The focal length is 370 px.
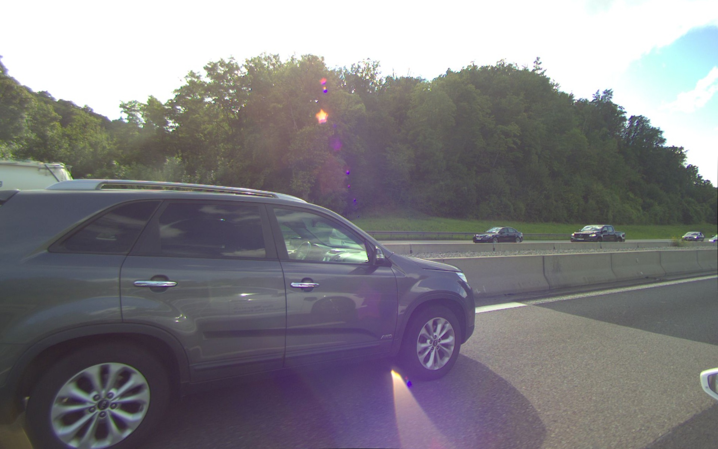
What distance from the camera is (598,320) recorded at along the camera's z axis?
6.03 meters

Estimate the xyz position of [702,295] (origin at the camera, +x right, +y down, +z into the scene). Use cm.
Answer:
(789, 150, 853)

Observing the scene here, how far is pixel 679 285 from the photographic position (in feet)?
32.4

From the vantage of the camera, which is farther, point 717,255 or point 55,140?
point 55,140

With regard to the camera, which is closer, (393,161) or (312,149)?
(312,149)

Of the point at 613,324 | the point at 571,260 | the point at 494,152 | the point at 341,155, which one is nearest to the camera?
the point at 613,324

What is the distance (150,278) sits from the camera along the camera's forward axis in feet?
7.85

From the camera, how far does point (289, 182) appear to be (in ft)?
162

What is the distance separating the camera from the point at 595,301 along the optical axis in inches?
299

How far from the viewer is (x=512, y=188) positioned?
235 ft

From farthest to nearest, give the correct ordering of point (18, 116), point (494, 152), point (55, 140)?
point (494, 152), point (55, 140), point (18, 116)

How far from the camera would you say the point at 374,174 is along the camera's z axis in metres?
59.5

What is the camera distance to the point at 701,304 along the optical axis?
7401mm

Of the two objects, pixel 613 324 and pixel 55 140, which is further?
pixel 55 140

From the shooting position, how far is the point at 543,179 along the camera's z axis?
7164 cm

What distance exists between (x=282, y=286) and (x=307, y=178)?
4314 centimetres

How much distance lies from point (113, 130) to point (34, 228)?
58.4m

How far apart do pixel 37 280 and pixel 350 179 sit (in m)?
52.1

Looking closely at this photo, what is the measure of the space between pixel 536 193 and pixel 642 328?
71533mm

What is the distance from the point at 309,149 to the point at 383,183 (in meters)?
18.3

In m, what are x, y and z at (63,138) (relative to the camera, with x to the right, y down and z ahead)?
(-30.65, -8.74, 37.78)

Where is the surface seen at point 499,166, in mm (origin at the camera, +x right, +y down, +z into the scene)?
(26466, -11153, 70717)

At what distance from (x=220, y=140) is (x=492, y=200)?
146 ft
